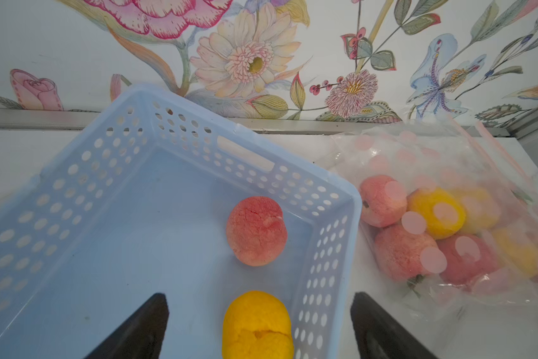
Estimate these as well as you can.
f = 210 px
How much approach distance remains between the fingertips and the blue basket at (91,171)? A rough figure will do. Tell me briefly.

About 12 cm, forward only.

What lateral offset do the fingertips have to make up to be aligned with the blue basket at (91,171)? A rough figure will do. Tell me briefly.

From here, 16 cm left.

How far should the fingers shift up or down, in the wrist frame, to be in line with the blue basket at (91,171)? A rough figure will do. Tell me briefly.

Estimate: 1 cm up.

